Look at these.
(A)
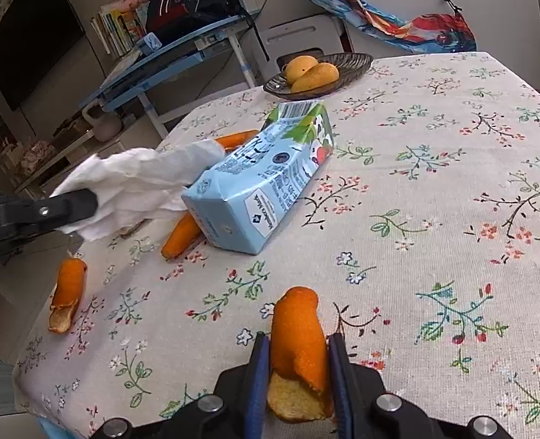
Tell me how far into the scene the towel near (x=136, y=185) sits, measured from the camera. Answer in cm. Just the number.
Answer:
18.5
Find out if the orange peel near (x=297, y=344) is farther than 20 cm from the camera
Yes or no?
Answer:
no
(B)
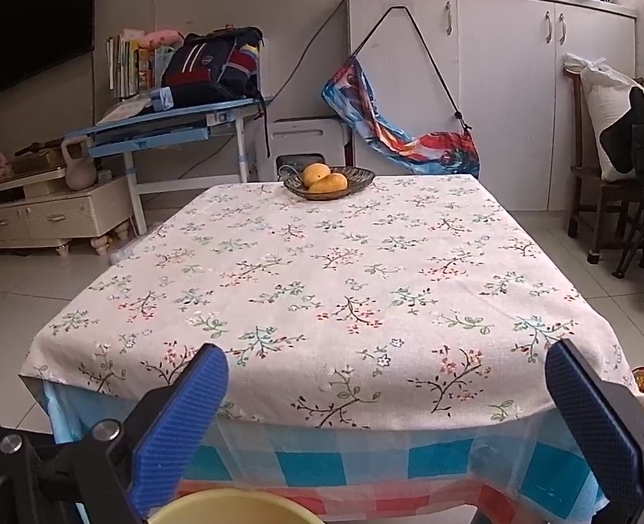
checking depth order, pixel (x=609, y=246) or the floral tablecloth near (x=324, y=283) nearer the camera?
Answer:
floral tablecloth near (x=324, y=283)
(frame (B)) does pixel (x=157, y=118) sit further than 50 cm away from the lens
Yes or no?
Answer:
yes
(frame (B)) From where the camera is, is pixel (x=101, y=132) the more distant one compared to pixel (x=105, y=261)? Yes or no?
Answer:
no
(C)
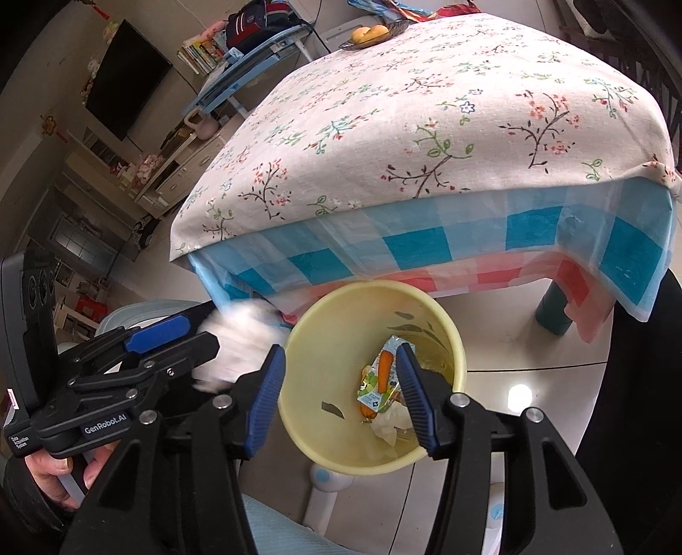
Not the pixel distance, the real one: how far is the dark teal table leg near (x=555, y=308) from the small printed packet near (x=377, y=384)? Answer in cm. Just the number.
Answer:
32.0
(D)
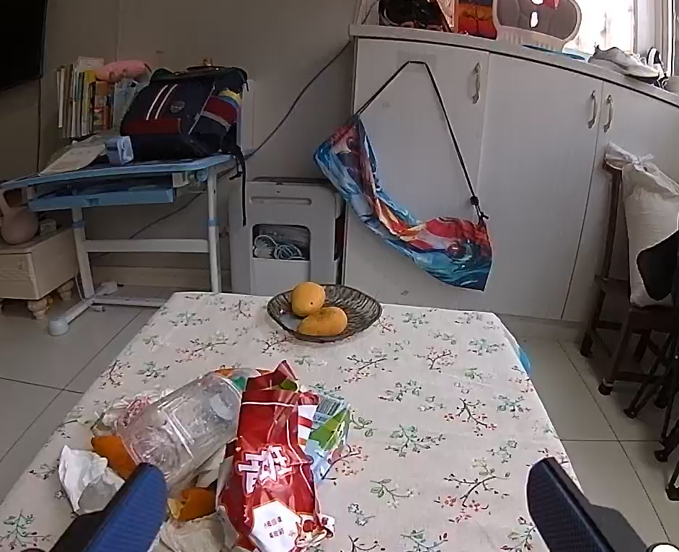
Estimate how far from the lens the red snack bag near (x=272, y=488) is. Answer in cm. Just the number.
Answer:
25.4
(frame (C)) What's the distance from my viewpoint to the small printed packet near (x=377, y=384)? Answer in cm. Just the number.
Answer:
40.4
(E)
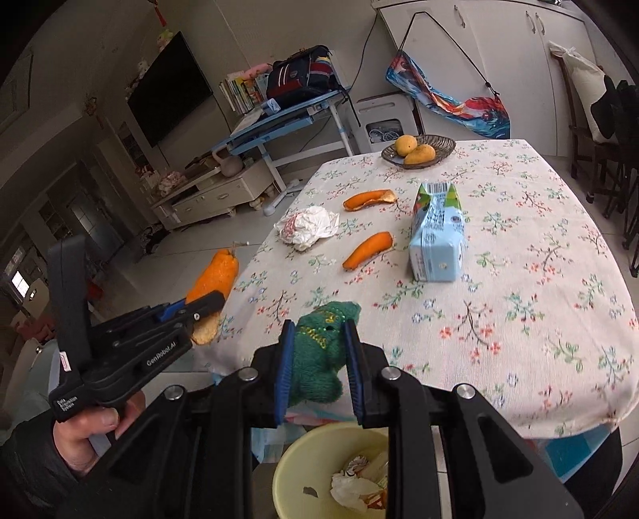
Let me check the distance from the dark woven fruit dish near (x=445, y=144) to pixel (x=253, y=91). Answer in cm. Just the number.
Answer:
143.7
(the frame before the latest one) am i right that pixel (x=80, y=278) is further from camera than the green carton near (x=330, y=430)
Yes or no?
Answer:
yes
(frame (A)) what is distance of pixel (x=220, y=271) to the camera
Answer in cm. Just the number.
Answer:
18.9
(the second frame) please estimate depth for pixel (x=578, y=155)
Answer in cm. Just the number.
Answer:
126.5
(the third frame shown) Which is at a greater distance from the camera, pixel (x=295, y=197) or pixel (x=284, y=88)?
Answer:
pixel (x=284, y=88)
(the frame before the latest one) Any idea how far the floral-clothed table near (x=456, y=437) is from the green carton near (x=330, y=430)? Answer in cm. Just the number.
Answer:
13.0
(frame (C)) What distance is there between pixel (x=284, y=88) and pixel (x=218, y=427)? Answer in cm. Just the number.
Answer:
53.8
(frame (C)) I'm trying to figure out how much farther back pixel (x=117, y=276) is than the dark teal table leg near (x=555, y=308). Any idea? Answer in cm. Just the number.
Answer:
244.6
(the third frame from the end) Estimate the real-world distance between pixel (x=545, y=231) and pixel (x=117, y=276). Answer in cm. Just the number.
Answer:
427.3
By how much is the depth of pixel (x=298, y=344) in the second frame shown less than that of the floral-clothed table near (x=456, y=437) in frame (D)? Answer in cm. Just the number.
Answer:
11.3
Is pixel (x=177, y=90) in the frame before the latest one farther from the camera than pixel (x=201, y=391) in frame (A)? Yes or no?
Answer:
yes
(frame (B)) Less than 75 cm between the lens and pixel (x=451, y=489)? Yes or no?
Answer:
yes
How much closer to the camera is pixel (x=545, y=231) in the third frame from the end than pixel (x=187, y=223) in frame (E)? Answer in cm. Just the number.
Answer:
202.0
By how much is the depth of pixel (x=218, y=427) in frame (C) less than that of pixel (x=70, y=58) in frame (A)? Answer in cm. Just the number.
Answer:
149.5
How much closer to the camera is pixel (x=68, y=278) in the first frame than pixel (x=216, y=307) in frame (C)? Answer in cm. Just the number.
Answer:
8.7
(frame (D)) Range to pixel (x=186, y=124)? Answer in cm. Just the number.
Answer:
114.2
